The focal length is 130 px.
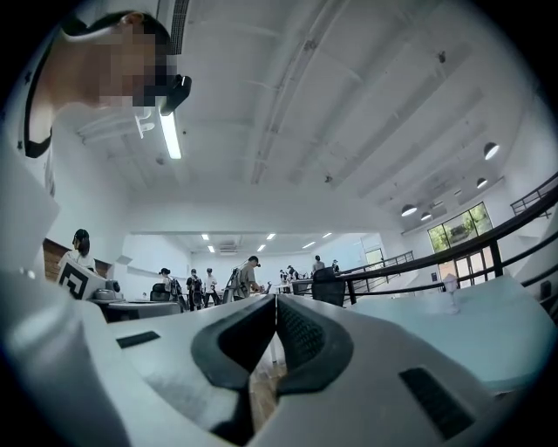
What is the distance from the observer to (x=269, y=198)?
3128 mm

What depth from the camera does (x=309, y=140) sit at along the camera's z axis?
2.397 meters

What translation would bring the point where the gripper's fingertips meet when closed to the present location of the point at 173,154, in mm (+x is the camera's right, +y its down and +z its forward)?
(-1453, -1065, 1309)

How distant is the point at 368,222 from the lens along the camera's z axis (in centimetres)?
434.3

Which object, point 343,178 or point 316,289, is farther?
point 343,178

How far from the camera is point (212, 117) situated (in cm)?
156.6

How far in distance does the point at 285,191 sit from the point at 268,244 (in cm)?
268.1

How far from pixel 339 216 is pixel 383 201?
9.507ft

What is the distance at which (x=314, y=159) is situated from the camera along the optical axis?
2749 millimetres

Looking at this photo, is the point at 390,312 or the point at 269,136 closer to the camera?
the point at 390,312

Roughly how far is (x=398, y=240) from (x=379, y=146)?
195.39 inches

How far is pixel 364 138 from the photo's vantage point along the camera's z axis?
2.394 m

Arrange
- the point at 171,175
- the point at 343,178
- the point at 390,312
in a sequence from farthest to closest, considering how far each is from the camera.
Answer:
the point at 343,178, the point at 171,175, the point at 390,312

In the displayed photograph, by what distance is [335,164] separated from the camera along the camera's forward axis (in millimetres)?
3147

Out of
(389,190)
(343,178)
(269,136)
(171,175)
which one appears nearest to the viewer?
(269,136)

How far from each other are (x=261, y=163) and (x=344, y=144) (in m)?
1.968

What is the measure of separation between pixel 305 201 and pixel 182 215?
2963mm

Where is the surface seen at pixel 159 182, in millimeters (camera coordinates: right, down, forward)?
(-2700, -1028, 2288)

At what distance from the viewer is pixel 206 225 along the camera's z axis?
2.421m

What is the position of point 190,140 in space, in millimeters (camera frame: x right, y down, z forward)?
(-1541, -1514, 1809)

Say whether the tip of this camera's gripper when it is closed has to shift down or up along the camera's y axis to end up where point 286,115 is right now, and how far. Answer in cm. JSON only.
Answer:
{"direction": "up", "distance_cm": 180.4}

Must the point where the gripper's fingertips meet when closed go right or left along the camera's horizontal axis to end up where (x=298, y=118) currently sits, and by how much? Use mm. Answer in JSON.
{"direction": "right", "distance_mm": 360}

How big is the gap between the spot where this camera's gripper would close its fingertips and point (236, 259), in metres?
5.989

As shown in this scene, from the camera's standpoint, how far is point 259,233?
286.9 cm

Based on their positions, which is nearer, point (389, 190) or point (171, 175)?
point (171, 175)

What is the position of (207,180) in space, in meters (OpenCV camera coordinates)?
(-1.609, -1.076, 2.702)

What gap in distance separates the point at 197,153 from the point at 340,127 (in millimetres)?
2731
